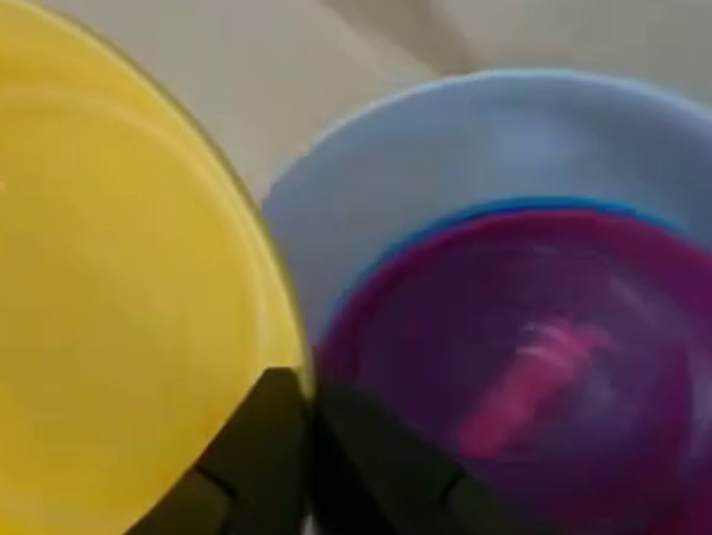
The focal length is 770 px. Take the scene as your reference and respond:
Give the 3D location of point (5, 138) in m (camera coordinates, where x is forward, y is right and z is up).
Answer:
(0.126, -0.061, 0.022)

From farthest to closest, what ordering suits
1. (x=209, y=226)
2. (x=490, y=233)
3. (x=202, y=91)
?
(x=202, y=91), (x=490, y=233), (x=209, y=226)

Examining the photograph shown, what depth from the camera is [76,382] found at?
5.38 inches

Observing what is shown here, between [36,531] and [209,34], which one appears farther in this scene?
[209,34]

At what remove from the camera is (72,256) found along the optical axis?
0.132 m

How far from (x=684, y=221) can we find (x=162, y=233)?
166 mm

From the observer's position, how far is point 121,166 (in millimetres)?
126

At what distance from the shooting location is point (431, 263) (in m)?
0.232

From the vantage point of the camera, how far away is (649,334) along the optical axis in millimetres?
230

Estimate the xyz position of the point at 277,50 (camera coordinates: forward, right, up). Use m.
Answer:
(0.246, -0.026, 0.069)

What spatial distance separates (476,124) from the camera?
234mm

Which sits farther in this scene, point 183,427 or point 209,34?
point 209,34

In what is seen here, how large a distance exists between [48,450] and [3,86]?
0.222ft

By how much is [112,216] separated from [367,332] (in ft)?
0.391

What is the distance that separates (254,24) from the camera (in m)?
0.246

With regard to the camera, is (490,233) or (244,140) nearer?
(490,233)

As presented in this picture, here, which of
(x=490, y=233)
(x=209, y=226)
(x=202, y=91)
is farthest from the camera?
(x=202, y=91)

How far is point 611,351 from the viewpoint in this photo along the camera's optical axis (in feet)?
0.764

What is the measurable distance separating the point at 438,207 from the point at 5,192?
142 millimetres

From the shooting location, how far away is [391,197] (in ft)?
0.792

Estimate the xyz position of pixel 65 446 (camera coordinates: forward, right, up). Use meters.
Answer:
(0.138, -0.055, -0.034)

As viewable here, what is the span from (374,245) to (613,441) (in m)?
0.091

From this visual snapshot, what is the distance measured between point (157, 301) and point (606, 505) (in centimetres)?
16.5
